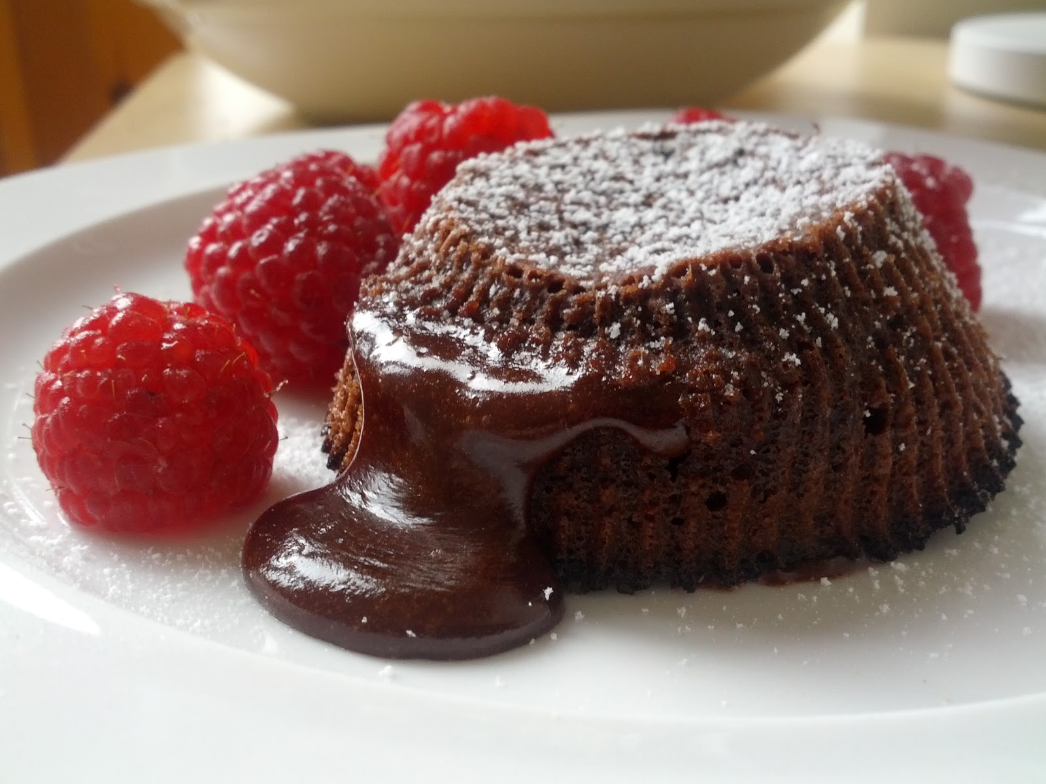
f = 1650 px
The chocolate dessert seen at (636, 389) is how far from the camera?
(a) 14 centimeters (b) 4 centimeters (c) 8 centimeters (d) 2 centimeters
(a) 14 centimeters
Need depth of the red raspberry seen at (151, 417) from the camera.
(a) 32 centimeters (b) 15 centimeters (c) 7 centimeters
(b) 15 centimeters
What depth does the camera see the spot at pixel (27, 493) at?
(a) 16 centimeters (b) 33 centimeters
(a) 16 centimeters
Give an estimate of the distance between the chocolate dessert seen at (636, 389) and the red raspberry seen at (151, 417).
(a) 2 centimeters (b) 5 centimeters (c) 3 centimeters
(b) 5 centimeters
